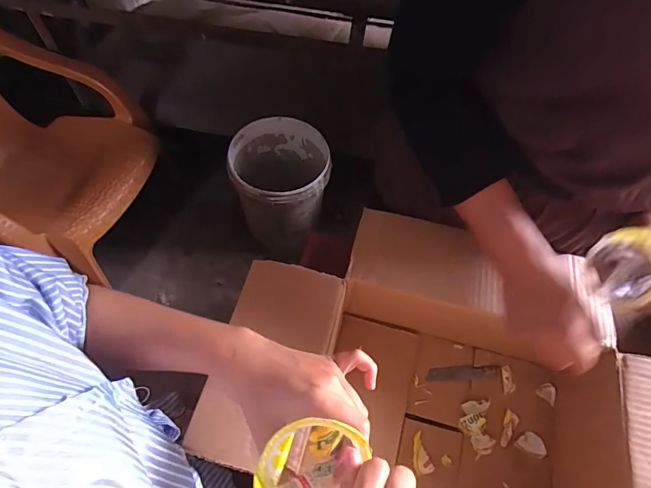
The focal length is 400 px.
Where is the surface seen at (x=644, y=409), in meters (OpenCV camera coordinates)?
(0.349, 0.181, 0.439)

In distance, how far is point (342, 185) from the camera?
1464mm

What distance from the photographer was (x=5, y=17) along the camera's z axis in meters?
1.12

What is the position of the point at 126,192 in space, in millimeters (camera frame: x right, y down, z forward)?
(-576, -149, 1160)

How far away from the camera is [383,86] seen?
43.83 inches

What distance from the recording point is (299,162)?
1.37 m

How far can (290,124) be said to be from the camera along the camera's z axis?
1.25m

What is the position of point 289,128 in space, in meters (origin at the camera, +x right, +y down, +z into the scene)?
(-0.113, -0.363, 1.268)

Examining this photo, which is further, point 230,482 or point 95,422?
point 230,482

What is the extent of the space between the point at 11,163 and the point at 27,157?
0.05 metres

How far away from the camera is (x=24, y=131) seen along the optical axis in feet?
4.05

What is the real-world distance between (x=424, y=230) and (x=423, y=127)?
73.8 cm

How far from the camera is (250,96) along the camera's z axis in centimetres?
130.8

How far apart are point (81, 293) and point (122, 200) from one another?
89.4cm

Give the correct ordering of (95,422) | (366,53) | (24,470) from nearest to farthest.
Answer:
(24,470) → (95,422) → (366,53)

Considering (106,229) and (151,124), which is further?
(151,124)

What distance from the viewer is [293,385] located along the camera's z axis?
29.3cm

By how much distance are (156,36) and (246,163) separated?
1.561 feet

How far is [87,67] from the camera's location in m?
1.20

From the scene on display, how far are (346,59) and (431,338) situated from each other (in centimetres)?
80.3

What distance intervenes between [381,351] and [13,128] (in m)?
1.31

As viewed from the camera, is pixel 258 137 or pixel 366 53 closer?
pixel 366 53

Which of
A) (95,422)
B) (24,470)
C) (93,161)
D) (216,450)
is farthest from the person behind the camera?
(93,161)
